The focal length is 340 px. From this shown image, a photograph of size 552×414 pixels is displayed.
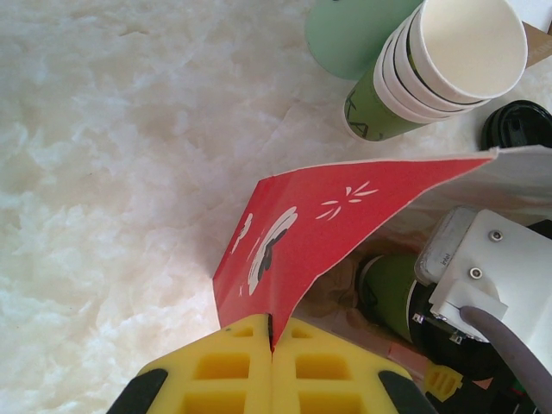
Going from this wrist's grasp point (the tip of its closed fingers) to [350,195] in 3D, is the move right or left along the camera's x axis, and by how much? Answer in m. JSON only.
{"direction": "right", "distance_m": 0.023}

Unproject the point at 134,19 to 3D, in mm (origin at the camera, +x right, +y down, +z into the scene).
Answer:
(-139, -194, 342)

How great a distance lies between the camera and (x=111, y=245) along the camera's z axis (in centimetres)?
31.9

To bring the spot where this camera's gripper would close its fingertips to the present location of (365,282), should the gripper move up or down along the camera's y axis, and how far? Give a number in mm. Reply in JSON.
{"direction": "down", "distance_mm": 33}

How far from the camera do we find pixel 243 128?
0.356 m

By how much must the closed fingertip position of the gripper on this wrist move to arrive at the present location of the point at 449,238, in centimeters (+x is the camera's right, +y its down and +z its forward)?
(8.3, -2.1, 6.4)

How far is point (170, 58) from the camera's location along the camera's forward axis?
0.347 meters

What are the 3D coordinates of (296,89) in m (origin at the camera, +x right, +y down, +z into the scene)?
(0.029, -0.132, 0.372)

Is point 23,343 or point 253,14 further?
point 253,14

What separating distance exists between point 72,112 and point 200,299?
0.717 feet

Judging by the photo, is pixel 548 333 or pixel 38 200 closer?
pixel 548 333

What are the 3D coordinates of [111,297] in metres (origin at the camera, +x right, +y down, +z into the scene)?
(-0.148, 0.082, 0.315)

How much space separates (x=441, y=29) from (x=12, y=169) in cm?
37.2

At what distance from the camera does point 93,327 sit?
1.016ft

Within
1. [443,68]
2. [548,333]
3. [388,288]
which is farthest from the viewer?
[388,288]

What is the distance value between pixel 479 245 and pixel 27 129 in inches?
14.61

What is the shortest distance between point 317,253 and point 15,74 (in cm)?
36.5

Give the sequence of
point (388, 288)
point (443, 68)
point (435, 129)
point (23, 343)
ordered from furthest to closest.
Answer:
1. point (435, 129)
2. point (23, 343)
3. point (388, 288)
4. point (443, 68)

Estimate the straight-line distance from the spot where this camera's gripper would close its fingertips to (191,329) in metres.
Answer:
0.258

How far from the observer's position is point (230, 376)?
7.4 cm

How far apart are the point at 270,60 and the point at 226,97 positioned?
0.215ft

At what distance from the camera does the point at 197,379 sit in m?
0.062

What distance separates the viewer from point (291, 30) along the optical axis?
377mm

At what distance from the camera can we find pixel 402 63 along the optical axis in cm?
24.6

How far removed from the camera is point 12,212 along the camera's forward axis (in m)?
0.304

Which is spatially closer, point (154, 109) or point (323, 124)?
point (154, 109)

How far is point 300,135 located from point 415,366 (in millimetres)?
241
